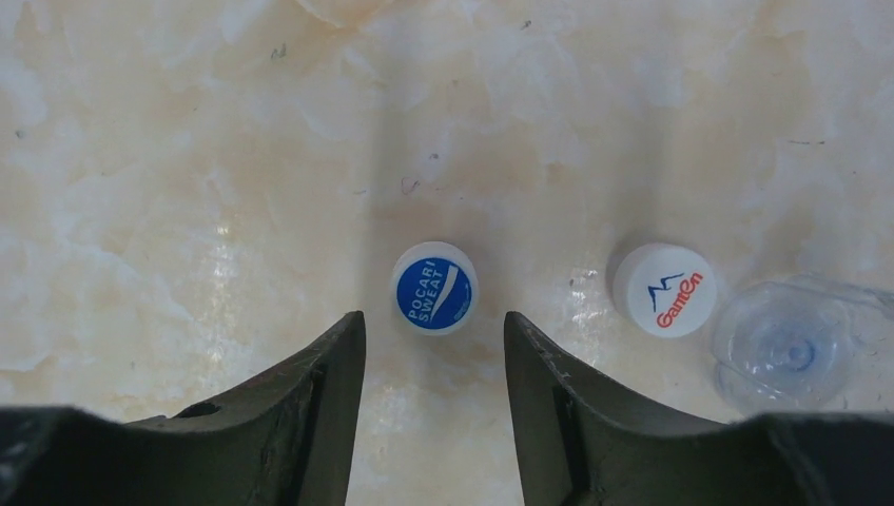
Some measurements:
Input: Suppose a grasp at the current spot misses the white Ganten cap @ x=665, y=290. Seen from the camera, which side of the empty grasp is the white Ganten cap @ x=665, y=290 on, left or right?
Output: right
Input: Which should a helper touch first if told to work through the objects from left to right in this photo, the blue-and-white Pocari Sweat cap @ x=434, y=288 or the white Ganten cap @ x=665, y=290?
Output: the blue-and-white Pocari Sweat cap
